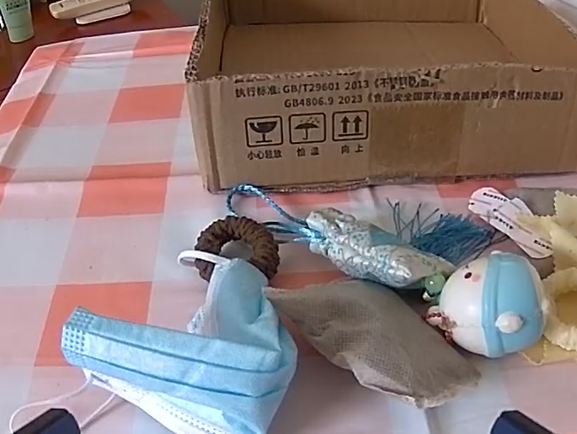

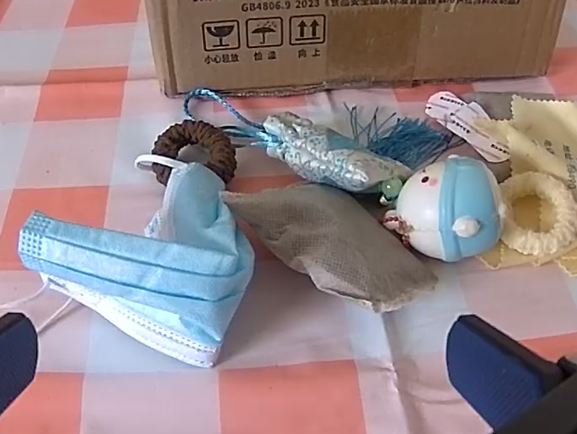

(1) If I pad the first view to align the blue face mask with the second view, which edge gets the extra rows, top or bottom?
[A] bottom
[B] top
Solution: A
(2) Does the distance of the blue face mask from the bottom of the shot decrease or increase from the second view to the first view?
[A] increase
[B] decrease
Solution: B
